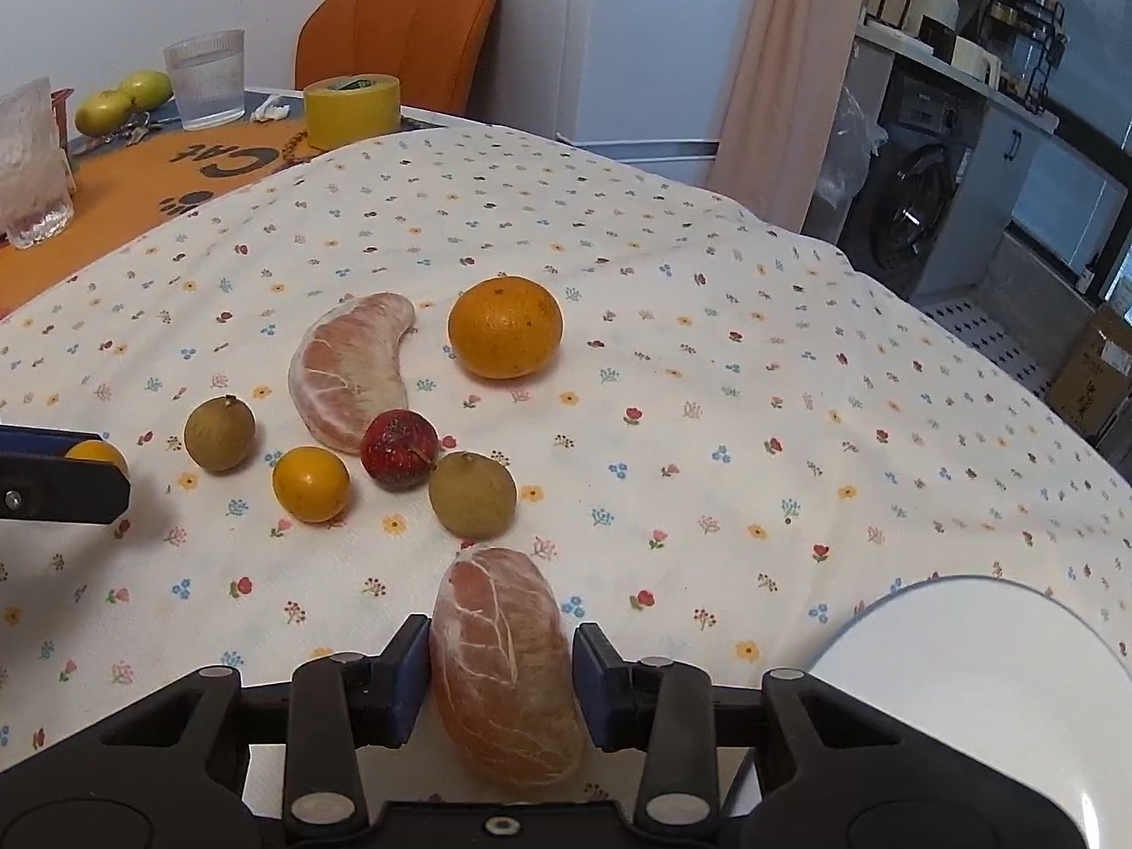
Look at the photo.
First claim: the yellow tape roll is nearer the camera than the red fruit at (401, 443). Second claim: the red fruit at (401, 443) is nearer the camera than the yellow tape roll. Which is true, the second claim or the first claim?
the second claim

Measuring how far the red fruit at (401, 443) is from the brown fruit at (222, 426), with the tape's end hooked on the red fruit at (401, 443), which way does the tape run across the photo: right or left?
left

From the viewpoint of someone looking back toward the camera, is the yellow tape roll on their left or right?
right

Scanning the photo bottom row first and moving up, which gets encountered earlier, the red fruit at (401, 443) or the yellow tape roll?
the red fruit

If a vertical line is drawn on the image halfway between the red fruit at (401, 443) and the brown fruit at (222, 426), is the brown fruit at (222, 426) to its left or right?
left

